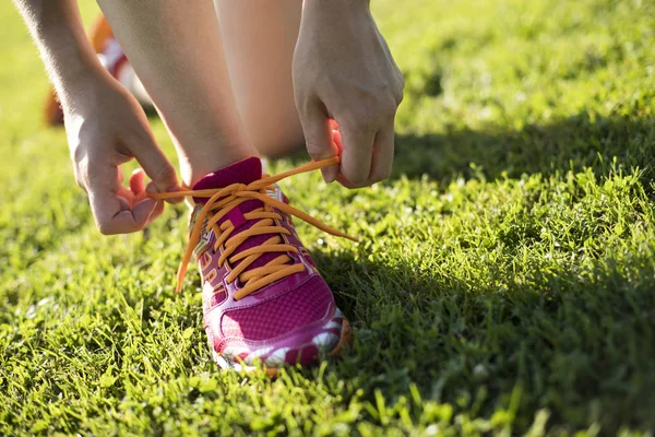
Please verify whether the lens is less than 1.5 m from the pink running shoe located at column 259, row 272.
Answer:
Yes
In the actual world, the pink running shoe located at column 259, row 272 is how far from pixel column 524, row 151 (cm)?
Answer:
33.0 cm
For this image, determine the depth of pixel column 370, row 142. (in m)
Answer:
0.686 m
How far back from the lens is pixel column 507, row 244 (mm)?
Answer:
762 mm
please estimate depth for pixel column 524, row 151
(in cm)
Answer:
90.9 cm
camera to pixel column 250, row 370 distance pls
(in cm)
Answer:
68.3 cm
